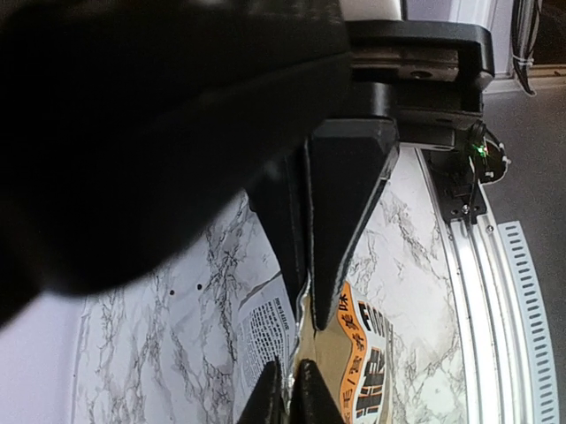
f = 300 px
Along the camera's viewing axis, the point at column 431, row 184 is 0.422 metres out.
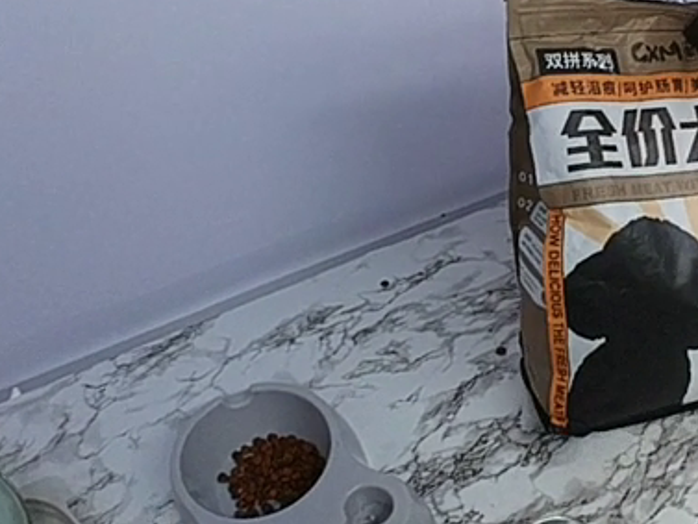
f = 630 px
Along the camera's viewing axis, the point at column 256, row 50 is 0.584 metres out.
